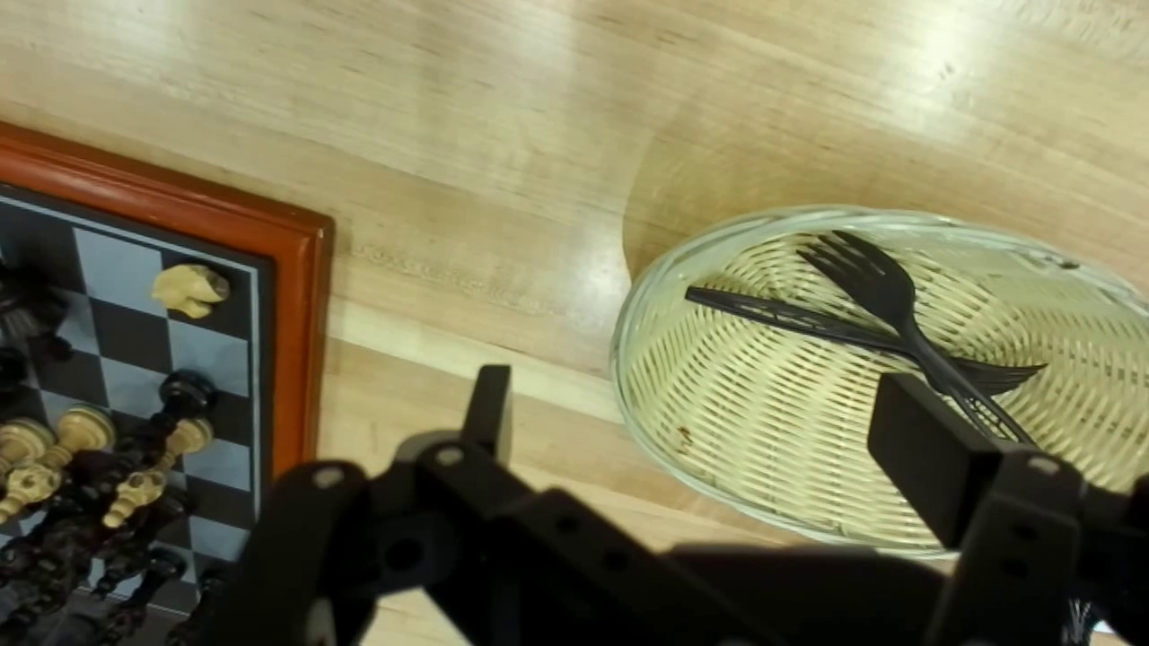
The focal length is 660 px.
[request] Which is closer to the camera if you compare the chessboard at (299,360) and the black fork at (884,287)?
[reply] the black fork
